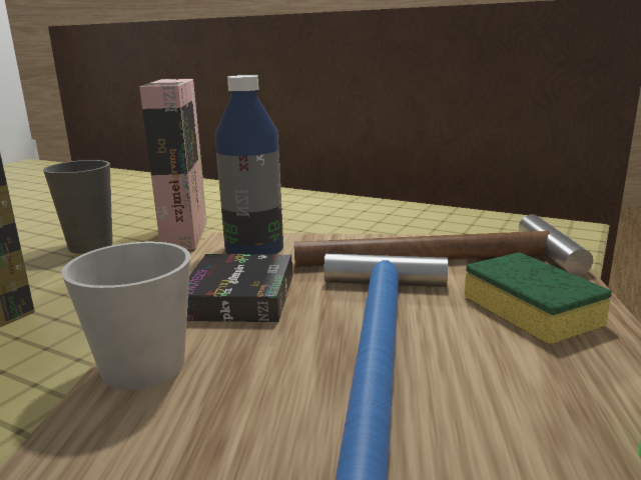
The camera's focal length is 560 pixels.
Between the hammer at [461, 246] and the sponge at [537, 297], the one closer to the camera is the sponge.
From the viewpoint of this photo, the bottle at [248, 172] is 0.555 meters away.
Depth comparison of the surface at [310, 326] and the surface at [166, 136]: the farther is the surface at [166, 136].
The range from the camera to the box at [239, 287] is 0.461 meters.
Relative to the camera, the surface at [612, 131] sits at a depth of 0.731 meters.
